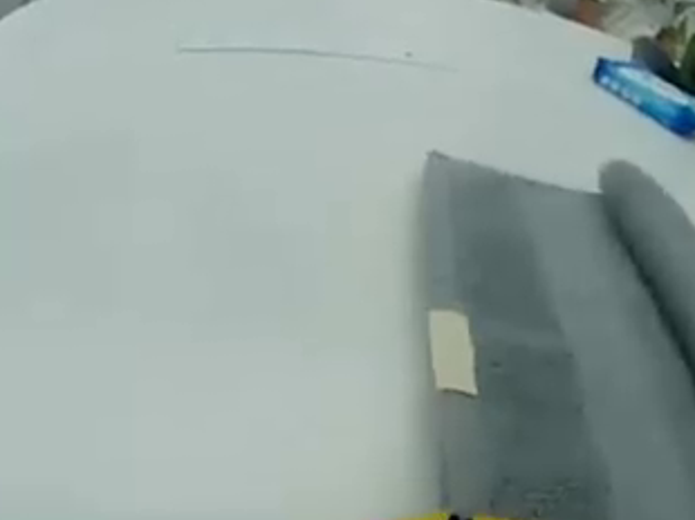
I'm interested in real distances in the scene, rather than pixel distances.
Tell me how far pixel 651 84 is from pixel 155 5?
70.1 centimetres

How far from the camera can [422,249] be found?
0.238 metres

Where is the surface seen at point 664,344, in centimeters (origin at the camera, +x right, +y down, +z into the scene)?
(15.4, 3.9, 19.3)

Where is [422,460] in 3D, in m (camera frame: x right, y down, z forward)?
(0.024, 0.069, 0.154)

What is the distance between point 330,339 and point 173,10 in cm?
58.2

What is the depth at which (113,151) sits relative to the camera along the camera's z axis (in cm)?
28.3

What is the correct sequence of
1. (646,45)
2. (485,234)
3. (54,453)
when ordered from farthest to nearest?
(646,45)
(485,234)
(54,453)

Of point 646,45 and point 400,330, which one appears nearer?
point 400,330

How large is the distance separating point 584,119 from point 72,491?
500mm

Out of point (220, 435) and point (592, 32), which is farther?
point (592, 32)

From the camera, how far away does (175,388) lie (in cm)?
16.6

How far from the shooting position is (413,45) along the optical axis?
20.10 inches

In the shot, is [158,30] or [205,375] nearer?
[205,375]

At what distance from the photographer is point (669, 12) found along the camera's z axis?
138.8cm

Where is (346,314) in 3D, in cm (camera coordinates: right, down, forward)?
(-0.1, 2.3, 20.1)

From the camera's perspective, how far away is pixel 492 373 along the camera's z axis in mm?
159

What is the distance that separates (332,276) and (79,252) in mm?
131

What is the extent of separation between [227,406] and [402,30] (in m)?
0.538

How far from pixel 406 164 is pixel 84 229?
196 mm

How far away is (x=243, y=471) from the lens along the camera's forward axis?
0.477ft

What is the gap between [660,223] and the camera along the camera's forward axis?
0.758 feet

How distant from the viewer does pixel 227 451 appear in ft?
0.493

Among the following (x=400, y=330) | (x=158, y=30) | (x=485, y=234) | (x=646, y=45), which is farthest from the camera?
(x=646, y=45)
